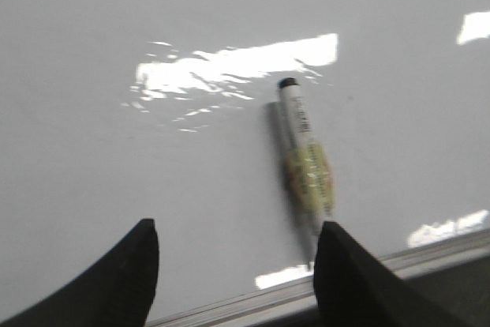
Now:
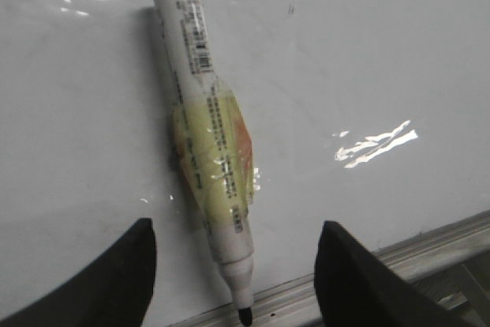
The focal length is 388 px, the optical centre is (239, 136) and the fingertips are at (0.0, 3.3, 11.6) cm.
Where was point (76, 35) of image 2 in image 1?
[237, 118]
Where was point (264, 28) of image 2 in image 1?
[336, 109]
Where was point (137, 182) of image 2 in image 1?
[265, 196]
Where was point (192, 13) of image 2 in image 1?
[299, 102]
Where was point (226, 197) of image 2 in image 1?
[320, 196]
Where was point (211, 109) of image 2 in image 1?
[311, 150]
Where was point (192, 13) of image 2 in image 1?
[300, 102]
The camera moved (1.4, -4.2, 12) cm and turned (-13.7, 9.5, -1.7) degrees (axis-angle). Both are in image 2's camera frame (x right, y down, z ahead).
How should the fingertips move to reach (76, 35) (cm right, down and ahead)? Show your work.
Match in image 1: (237, 118)
Lens distortion: small
Corrected for the turn = (237, 118) rotated by (13.7, -9.5, 1.7) degrees = (172, 20)
Parallax in x = 172 - 76 = 96 px
Pixels from centre = 172 - 239 = -67 px
Depth = (focal length × move right - pixels from centre × move ahead) / parallax = (388 × 1.4 - (-67) × 12) / 96 = (543.2 - (-804)) / 96 = 1347.2 / 96 = 14.0 cm
Right of the camera = (x - centre x) × depth / focal length = (76 - 239) × 14.0 / 388 = -5.9 cm
Down from the camera = (y - centre y) × depth / focal length = (35 - 136) × 14.0 / 388 = -3.6 cm
From the fingertips = (right, down, depth) - fingertips = (-5.9, -3.6, 14.0) - (0.0, 3.3, 11.6) = (-5.9, -6.9, 2.4) cm
Would the fingertips close on that exact spot? no
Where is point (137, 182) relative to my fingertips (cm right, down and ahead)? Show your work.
Match in image 1: (265, 196)
Lens distortion: small
Corrected for the turn = (265, 196) rotated by (13.7, -9.5, 1.7) degrees = (200, 102)
Parallax in y = 102 - 182 = -80 px
Pixels from centre = 102 - 136 = -34 px
Depth = (focal length × move down - pixels from centre × move ahead) / parallax = (388 × (-4.2) - (-34) × 12) / (-80) = (-1629.6 - (-408)) / (-80) = -1221.6 / (-80) = 15.3 cm
Right of the camera = (x - centre x) × depth / focal length = (137 - 239) × 15.3 / 388 = -4.0 cm
Down from the camera = (y - centre y) × depth / focal length = (182 - 136) × 15.3 / 388 = 1.8 cm
From the fingertips = (right, down, depth) - fingertips = (-4.0, 1.8, 15.3) - (0.0, 3.3, 11.6) = (-4.0, -1.5, 3.7) cm
Would the fingertips close on that exact spot? no
